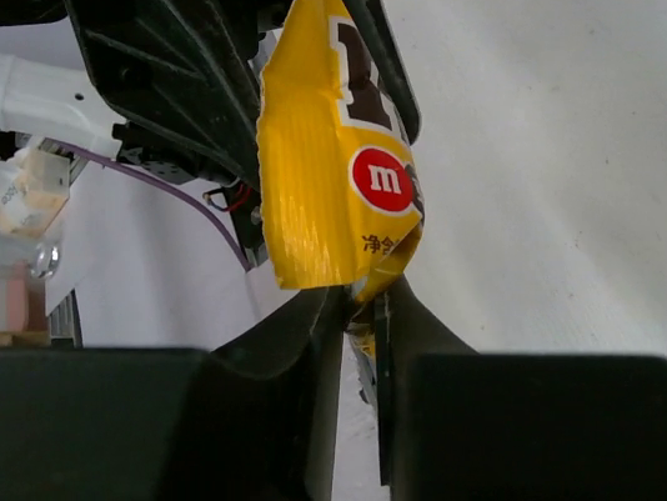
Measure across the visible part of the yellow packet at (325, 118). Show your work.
Actual size ≈ 3.4 cm
Edge pixels: (257, 136), (392, 102)
Size in pixels = √((392 - 257)² + (136 - 102)²) = 139 px
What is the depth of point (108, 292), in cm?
72.3
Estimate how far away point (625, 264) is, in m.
0.295
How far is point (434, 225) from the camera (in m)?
0.387
